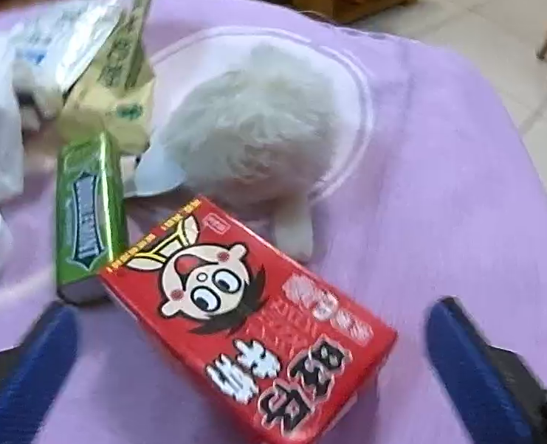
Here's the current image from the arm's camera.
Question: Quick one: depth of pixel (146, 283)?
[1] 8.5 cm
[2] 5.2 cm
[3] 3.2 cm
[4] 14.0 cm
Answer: [4]

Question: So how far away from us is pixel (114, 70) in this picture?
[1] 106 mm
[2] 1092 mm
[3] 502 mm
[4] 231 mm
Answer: [4]

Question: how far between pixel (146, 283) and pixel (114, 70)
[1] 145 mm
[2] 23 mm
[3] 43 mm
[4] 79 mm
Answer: [1]

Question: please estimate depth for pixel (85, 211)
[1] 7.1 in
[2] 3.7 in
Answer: [1]

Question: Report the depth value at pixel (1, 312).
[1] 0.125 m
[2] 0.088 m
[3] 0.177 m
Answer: [3]

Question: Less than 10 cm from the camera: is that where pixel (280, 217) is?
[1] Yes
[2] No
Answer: [2]

